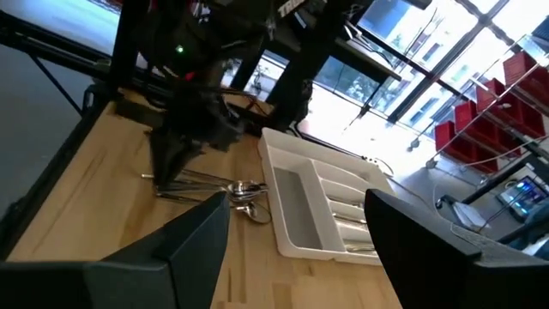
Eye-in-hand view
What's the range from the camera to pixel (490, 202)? About 356 cm.
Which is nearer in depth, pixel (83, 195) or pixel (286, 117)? Pixel (83, 195).
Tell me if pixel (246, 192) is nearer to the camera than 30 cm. No.
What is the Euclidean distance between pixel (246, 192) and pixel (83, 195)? About 26 cm.
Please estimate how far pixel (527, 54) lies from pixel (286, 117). About 373 cm.
